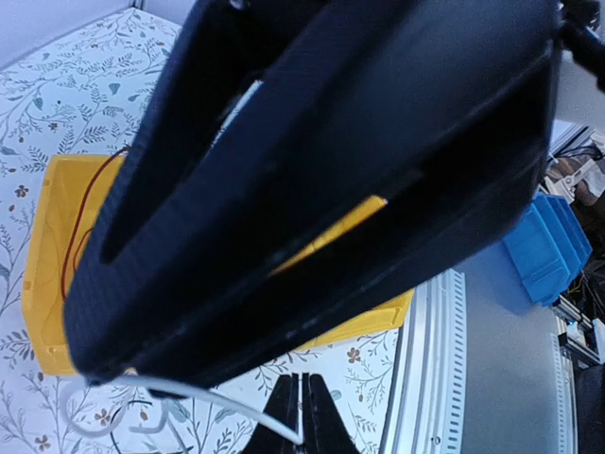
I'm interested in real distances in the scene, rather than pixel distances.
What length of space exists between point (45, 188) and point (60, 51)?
0.382 meters

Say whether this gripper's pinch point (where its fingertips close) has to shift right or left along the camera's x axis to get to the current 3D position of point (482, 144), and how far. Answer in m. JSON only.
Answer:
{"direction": "right", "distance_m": 0.027}

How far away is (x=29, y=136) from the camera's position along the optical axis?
295 millimetres

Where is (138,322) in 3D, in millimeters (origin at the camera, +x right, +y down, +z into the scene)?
(-21, 13, 37)

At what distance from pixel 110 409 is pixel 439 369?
0.382m

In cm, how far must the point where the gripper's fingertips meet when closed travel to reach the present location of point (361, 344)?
27.7

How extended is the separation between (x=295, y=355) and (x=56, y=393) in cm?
23.2

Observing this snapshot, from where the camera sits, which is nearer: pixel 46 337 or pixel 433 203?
pixel 433 203

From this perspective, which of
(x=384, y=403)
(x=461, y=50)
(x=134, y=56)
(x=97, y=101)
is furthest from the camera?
(x=134, y=56)

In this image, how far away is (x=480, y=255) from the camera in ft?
1.843

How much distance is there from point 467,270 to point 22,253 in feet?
2.087

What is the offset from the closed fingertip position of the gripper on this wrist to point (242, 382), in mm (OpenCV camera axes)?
(-53, 96, 176)

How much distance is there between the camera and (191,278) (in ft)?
0.115

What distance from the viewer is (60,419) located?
0.179 m

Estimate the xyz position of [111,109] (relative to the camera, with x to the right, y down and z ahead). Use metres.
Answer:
(-0.261, -0.157, 0.375)

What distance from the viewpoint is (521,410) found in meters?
0.390

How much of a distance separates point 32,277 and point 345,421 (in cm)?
30.9

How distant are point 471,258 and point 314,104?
23.79 inches

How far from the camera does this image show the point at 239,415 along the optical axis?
25.1 centimetres

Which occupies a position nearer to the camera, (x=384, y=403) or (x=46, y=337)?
(x=46, y=337)

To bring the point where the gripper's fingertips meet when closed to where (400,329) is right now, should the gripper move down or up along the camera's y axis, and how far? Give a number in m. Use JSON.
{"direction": "down", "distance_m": 0.085}

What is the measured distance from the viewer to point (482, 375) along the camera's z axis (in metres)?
0.397

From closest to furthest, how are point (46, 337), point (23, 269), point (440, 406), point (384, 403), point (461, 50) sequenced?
point (461, 50) < point (46, 337) < point (23, 269) < point (384, 403) < point (440, 406)

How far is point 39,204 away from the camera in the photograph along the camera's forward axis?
195mm

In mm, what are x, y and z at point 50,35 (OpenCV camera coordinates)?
(-463, -347, 403)

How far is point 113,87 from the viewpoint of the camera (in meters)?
0.400

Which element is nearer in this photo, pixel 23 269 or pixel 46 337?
pixel 46 337
